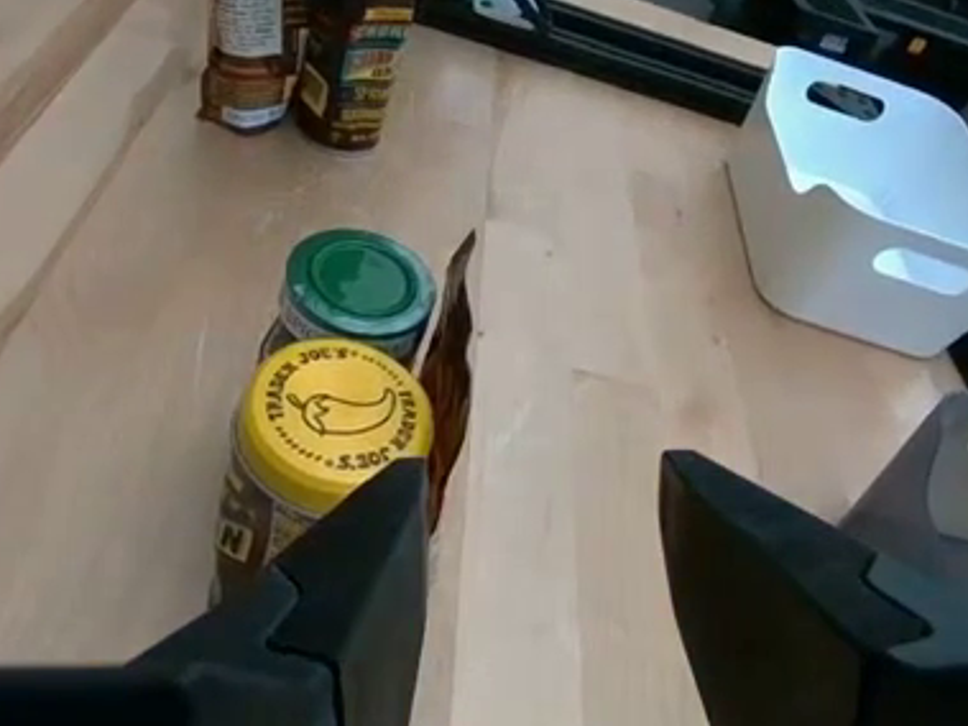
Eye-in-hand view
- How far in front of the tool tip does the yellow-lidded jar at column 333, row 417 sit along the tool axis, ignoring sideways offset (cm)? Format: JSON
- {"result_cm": 8.6}
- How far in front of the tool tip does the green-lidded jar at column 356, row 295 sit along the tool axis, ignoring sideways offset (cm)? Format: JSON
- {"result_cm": 12.9}
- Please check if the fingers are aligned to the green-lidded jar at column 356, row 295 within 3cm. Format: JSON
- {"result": false}
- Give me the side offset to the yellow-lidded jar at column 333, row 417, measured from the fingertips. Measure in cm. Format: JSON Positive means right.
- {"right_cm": -4.0}
